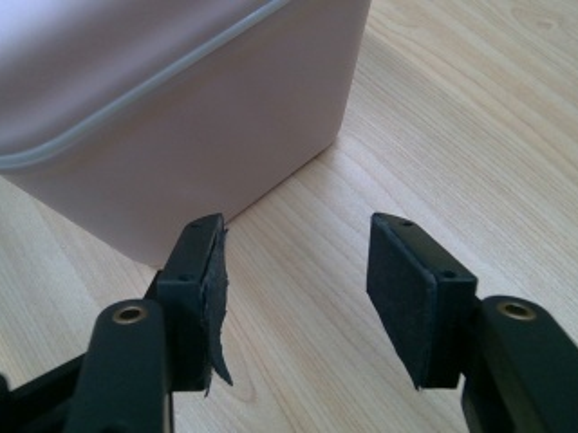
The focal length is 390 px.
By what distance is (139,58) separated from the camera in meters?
0.095

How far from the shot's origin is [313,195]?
229mm

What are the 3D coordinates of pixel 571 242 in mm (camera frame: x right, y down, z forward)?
(152, 14, 220)

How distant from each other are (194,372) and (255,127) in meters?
0.107

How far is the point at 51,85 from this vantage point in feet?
0.281

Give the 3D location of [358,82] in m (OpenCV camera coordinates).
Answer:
(0.045, -0.088, 0.258)

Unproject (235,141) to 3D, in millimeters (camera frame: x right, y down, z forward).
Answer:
(-21, -30, 154)

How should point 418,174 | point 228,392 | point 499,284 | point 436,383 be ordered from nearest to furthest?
point 436,383
point 228,392
point 499,284
point 418,174

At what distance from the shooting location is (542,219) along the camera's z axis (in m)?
0.225

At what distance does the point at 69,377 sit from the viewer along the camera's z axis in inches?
2.50

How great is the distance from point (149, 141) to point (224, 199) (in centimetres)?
7.6

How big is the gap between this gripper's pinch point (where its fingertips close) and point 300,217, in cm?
11.2

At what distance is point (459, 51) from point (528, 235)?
0.427ft

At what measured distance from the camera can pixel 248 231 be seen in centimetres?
22.0

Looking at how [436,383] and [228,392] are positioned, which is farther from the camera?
[228,392]

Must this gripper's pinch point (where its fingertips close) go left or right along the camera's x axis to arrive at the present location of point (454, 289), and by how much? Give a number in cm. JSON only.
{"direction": "right", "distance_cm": 2.8}

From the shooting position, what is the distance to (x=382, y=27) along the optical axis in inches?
10.82

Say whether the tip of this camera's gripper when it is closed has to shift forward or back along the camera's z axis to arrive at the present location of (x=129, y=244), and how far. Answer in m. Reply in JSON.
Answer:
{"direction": "forward", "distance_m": 0.057}

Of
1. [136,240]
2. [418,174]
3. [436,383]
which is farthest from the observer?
[418,174]

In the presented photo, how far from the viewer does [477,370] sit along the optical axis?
0.072 m

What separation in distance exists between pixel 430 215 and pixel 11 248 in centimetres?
24.0

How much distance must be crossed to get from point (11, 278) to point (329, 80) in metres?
0.201

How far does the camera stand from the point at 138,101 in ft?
0.328

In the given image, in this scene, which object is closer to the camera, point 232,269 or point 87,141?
point 87,141

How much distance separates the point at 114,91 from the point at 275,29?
0.052 meters

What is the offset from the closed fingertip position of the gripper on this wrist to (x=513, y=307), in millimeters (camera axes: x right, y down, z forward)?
(38, 10, -41)

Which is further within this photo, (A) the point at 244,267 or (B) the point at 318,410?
(A) the point at 244,267
